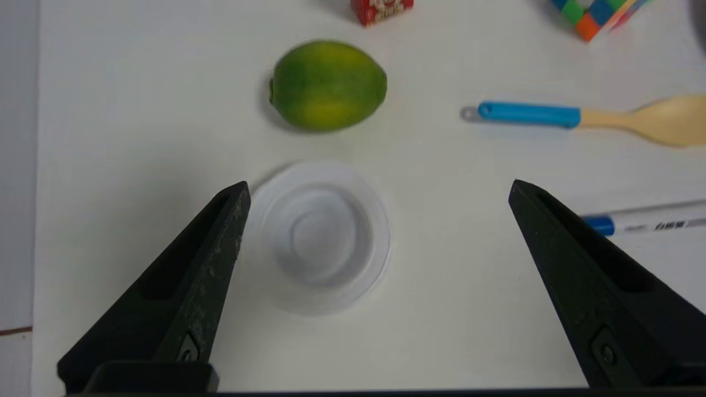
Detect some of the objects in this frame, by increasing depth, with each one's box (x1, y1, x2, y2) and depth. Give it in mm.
blue and white marker: [582, 201, 706, 237], 240 mm
wooden spoon: [478, 95, 706, 147], 263 mm
white plate: [245, 162, 390, 315], 276 mm

